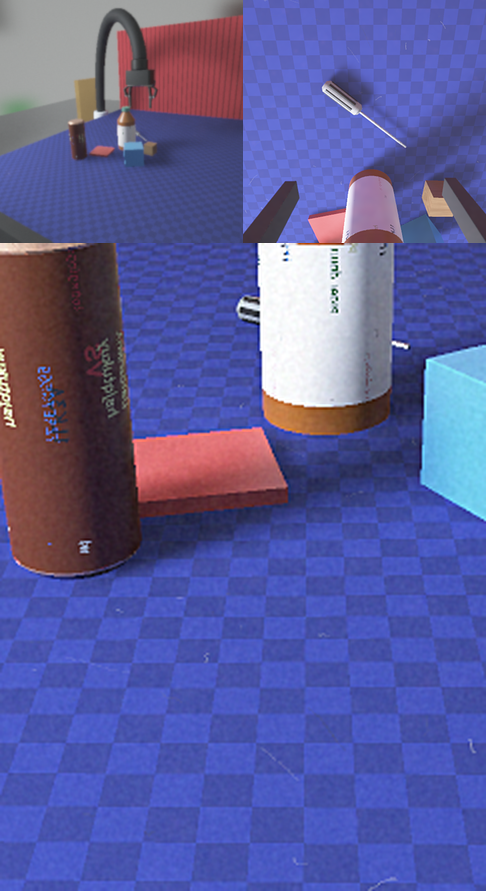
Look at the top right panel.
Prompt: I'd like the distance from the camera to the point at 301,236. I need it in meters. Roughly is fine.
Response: Depth: 0.31 meters.

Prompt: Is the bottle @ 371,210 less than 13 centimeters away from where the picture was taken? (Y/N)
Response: N

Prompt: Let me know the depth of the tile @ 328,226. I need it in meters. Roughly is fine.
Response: It's about 0.29 meters away.

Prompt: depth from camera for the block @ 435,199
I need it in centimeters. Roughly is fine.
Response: Approximately 23 centimeters.

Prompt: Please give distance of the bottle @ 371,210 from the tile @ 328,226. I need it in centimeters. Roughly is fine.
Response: The distance is about 14 centimeters.

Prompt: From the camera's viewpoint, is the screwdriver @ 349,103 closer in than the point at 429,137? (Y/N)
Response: Y

